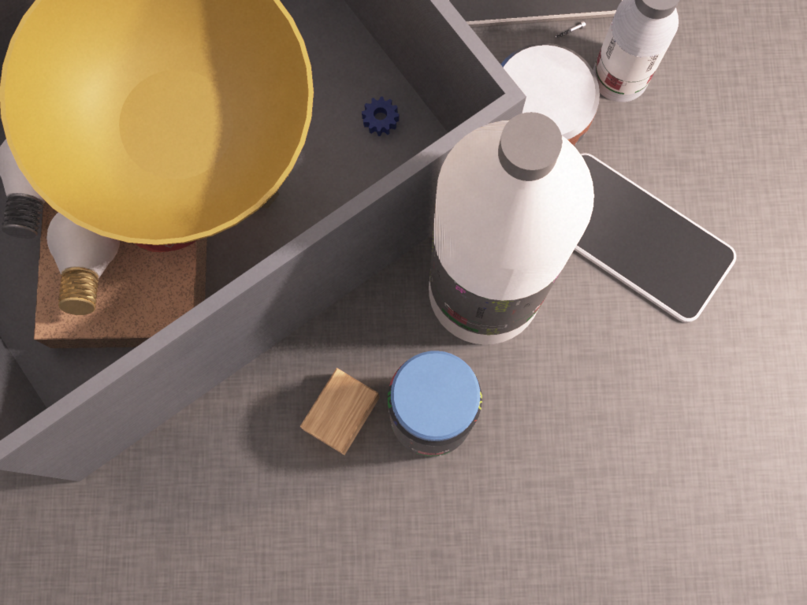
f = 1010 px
the spot at pixel (x=500, y=257) distance to camera (cm)	55
the bottle @ (x=505, y=225) distance to camera (cm)	53
the jar @ (x=433, y=402) distance to camera (cm)	65
the bulb @ (x=79, y=263) distance to camera (cm)	71
the phone @ (x=652, y=245) distance to camera (cm)	79
